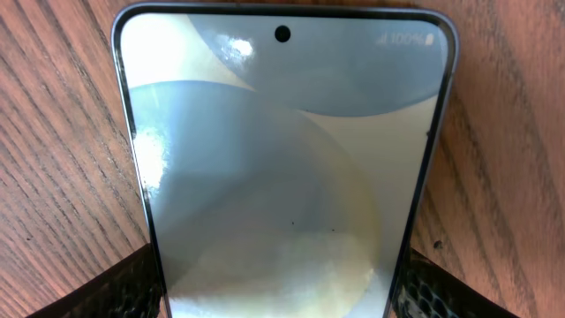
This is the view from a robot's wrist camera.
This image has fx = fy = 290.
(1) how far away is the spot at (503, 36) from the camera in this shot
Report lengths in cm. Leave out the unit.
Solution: 7.0
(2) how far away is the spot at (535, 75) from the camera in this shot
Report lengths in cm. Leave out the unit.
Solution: 7.4
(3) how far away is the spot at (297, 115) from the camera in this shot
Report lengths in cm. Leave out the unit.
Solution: 6.7
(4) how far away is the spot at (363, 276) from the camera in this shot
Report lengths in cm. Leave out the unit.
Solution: 8.6
